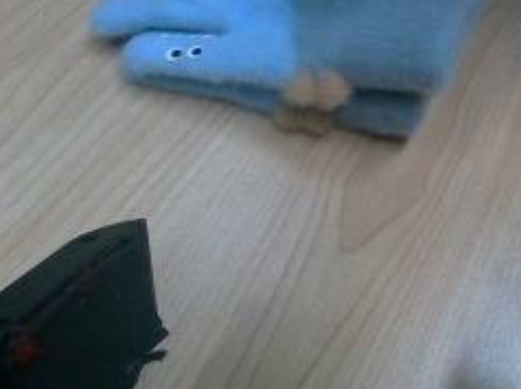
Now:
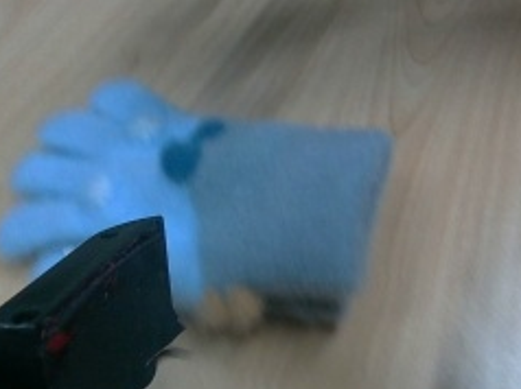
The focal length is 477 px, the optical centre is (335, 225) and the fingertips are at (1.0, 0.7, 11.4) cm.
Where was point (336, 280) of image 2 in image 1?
[429, 70]
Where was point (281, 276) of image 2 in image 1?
[377, 63]
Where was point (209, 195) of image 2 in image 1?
out of view
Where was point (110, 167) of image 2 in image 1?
out of view
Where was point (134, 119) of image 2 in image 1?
out of view
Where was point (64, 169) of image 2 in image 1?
out of view
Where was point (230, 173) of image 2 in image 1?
out of view
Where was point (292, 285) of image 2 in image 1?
[385, 74]
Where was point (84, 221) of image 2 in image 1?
[185, 6]
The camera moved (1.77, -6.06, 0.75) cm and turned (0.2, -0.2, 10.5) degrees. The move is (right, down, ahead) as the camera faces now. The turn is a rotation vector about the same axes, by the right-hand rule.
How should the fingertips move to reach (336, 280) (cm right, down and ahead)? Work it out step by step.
Same point in image 1: (429, 70)
Lens distortion: small
Corrected for the turn = (429, 70) rotated by (-0.2, 0.2, -10.5) degrees = (401, 57)
Parallax in y = 57 - 280 = -223 px
Pixels from centre = 57 - 225 = -168 px
Depth = (focal length × move down - pixels from centre × move ahead) / parallax = (477 × (-6.06) - (-168) × 0.75) / (-223) = (-2890.62 - (-126)) / (-223) = -2764.62 / (-223) = 12.4 cm
Right of the camera = (x - centre x) × depth / focal length = (336 - 335) × 12.4 / 477 = 0.0 cm
Down from the camera = (y - centre y) × depth / focal length = (280 - 225) × 12.4 / 477 = 1.4 cm
From the fingertips = (right, down, depth) - fingertips = (0.0, 1.4, 12.4) - (1.0, 0.7, 11.4) = (-1.0, 0.7, 1.0) cm
Between the fingers? maybe
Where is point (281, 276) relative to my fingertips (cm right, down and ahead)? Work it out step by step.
Same point in image 1: (377, 63)
Lens distortion: small
Corrected for the turn = (377, 63) rotated by (-0.2, 0.2, -10.5) degrees = (349, 60)
Parallax in y = 60 - 276 = -216 px
Pixels from centre = 60 - 225 = -165 px
Depth = (focal length × move down - pixels from centre × move ahead) / parallax = (477 × (-6.06) - (-165) × 0.75) / (-216) = (-2890.62 - (-123.75)) / (-216) = -2766.87 / (-216) = 12.8 cm
Right of the camera = (x - centre x) × depth / focal length = (281 - 335) × 12.8 / 477 = -1.4 cm
Down from the camera = (y - centre y) × depth / focal length = (276 - 225) × 12.8 / 477 = 1.4 cm
From the fingertips = (right, down, depth) - fingertips = (-1.4, 1.4, 12.8) - (1.0, 0.7, 11.4) = (-2.4, 0.7, 1.4) cm
Between the fingers? maybe
